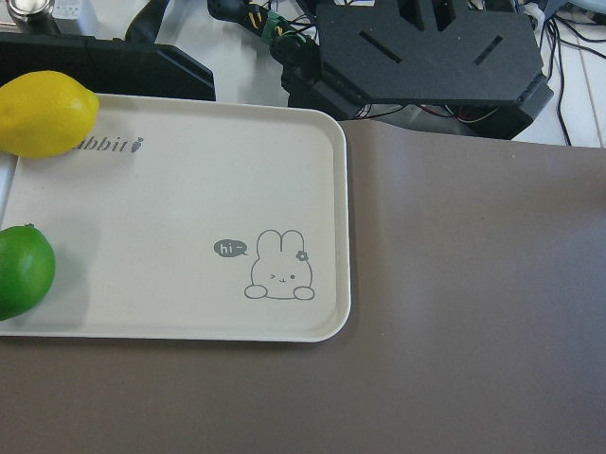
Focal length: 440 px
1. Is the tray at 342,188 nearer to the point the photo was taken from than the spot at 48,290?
No.
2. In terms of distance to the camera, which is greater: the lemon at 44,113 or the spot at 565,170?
spot at 565,170
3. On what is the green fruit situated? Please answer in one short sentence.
The green fruit is on the cream-coloured tray.
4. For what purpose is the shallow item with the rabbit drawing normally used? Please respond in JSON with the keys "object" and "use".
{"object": "tray", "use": "holding or carrying items"}
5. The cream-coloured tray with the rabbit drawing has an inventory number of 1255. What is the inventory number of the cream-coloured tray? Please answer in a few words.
Inventory number 1255
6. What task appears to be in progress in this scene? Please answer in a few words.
Robotic handling of fruit
